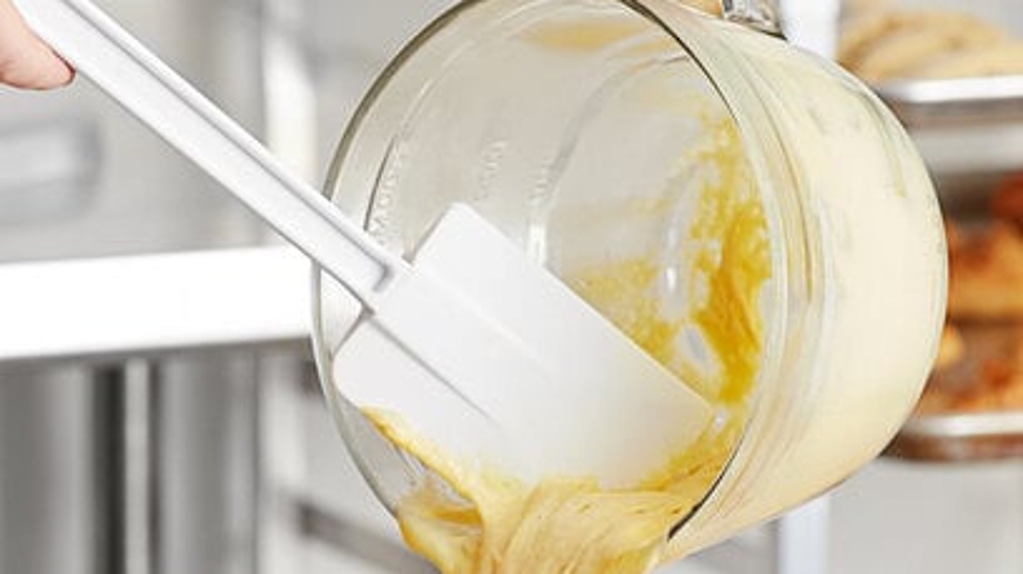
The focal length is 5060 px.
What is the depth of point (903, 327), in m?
1.49
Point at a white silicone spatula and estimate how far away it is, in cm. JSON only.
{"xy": [422, 309], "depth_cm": 147.7}
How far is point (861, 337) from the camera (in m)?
1.48
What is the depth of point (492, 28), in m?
1.59
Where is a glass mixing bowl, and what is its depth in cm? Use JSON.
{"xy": [645, 216], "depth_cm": 158.7}
